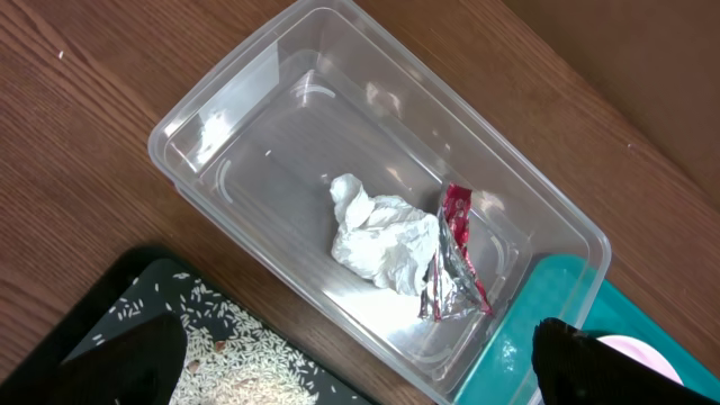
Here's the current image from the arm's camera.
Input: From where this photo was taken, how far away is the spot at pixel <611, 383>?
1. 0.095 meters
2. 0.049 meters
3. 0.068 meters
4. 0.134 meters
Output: 3.
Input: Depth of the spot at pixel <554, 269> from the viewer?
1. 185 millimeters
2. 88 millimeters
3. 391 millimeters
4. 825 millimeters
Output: 3.
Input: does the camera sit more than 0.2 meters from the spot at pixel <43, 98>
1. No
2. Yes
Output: 2.
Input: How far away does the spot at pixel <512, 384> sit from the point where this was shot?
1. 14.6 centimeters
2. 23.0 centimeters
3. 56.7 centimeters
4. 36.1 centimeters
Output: 4.
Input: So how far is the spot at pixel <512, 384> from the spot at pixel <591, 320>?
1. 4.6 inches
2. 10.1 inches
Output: 1.
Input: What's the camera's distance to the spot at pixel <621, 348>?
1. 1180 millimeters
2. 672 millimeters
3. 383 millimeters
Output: 3.
